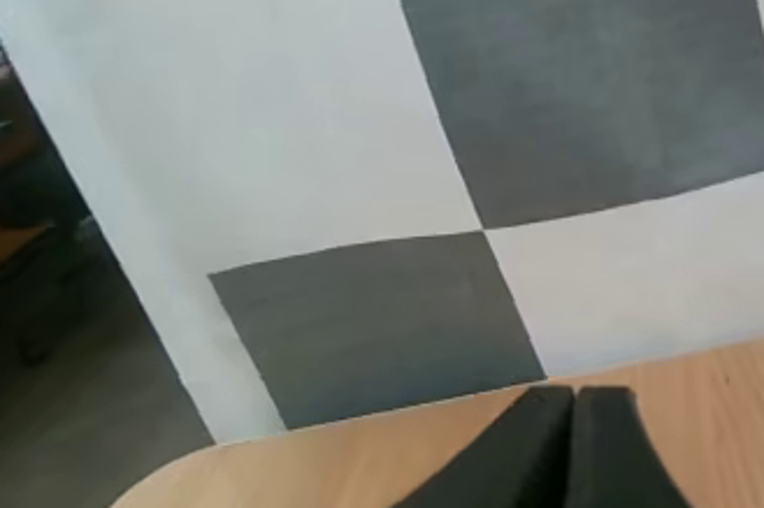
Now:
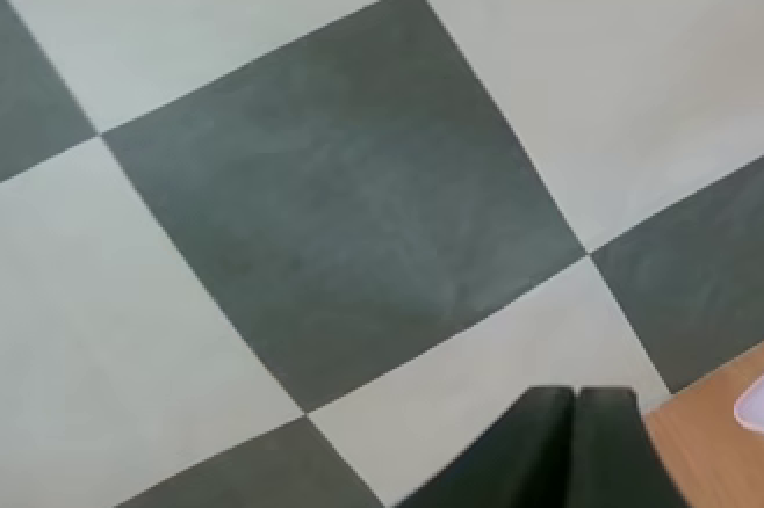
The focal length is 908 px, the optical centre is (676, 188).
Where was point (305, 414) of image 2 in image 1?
[483, 229]
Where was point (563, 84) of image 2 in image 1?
out of view
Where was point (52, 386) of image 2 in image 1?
[270, 133]
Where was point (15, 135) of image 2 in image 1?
out of view
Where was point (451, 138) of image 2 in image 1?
[701, 8]
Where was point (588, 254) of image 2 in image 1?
out of view
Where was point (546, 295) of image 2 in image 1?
[742, 190]
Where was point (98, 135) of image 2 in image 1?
out of view
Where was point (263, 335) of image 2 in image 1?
[467, 145]
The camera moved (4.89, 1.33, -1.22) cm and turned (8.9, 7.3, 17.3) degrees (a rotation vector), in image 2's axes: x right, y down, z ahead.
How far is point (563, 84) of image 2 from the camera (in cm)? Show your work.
Same point in image 1: out of view, so can't triangulate
Estimated depth ≈ 41.7 cm
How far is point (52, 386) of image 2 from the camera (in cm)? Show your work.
Same point in image 1: (270, 133)
Lens distortion: too large to triangulate
Estimated depth ≈ 40.4 cm
